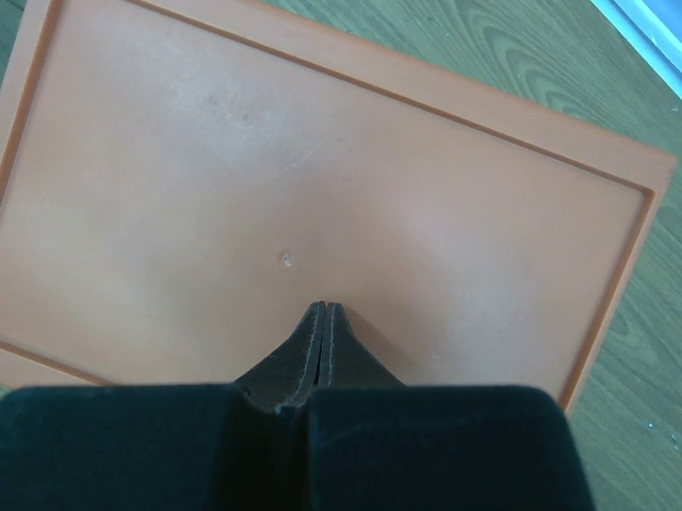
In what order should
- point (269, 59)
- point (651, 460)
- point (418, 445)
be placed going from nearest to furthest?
point (418, 445)
point (269, 59)
point (651, 460)

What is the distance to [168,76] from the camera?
0.449ft

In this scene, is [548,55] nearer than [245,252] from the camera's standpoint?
No

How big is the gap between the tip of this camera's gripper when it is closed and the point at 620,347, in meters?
0.250

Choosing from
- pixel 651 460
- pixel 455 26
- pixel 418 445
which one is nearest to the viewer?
pixel 418 445

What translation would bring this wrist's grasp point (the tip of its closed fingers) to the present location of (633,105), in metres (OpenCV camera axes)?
(0.201, -0.122, 0.129)

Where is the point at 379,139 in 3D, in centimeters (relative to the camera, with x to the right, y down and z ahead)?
(1.2, -3.9, 13.8)

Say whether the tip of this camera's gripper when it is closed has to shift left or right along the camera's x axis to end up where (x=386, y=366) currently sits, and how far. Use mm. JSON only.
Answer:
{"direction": "right", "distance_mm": 21}

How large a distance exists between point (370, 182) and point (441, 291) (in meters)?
0.044

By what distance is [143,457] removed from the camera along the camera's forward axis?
0.030 m

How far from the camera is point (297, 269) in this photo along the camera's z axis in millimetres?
144

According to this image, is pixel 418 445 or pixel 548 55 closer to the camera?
pixel 418 445

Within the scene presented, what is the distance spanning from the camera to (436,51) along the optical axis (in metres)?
0.278

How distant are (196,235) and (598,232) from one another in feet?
0.448

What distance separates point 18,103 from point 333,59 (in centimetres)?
10.4

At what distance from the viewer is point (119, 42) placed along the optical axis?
136mm

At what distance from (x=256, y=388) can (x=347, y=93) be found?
0.101m

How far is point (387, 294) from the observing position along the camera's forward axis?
0.472 ft

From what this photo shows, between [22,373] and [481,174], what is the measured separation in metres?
0.173

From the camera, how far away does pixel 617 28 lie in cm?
27.6

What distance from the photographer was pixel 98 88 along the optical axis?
0.451 ft

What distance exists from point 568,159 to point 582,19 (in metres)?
0.204

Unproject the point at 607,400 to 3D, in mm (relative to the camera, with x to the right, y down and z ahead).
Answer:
(188, 102, 294)

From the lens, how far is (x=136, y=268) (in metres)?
0.143

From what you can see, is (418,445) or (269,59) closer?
(418,445)

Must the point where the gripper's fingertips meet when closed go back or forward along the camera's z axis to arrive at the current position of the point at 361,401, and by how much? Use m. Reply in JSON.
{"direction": "back", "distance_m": 0.116}

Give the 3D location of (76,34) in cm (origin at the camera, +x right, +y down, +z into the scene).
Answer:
(-8.8, -7.3, 13.6)
